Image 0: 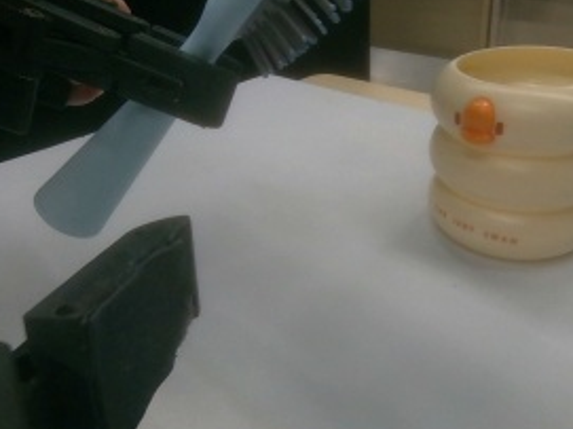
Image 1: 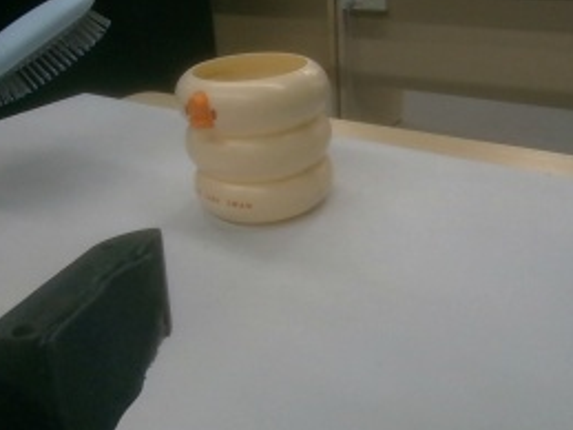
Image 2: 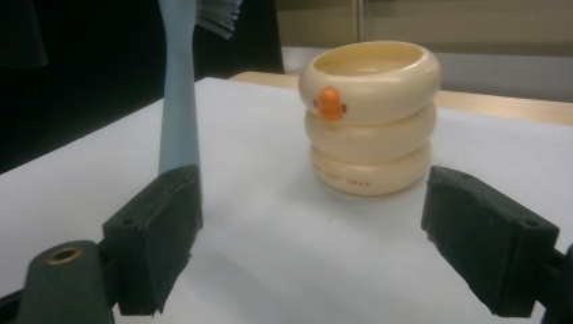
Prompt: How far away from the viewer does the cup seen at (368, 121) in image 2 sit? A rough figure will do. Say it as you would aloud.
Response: Twenty centimetres.

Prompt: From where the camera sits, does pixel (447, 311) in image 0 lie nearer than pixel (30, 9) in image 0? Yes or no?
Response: No.

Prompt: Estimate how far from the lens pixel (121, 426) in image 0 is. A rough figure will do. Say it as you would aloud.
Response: Seven centimetres.

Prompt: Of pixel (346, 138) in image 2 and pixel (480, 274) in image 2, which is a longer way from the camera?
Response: Pixel (346, 138) in image 2.

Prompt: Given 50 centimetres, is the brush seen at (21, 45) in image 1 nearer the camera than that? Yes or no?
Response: Yes.

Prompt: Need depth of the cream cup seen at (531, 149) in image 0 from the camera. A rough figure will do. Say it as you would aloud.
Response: Twenty-one centimetres.

